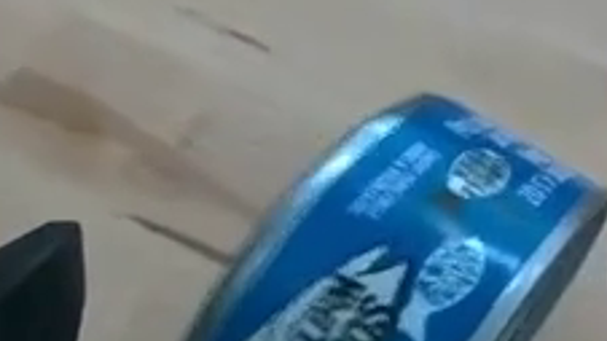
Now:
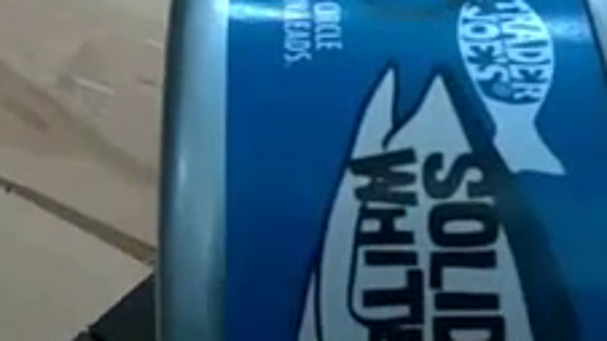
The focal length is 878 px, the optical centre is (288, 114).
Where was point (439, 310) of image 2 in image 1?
moved
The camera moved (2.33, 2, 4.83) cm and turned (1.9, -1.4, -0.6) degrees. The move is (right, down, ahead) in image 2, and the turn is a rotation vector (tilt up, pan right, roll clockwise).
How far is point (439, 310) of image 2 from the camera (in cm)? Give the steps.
In image 1: it moved, so can't triangulate
Depth ≈ 5.4 cm
